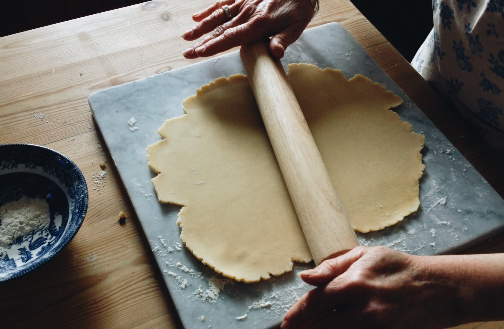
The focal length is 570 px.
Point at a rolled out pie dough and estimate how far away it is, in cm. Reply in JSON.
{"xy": [254, 183], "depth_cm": 71.8}
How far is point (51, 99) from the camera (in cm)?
80.5
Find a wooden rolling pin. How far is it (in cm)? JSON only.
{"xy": [297, 156], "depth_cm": 69.8}
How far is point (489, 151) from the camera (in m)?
0.788
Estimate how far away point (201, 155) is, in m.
0.739
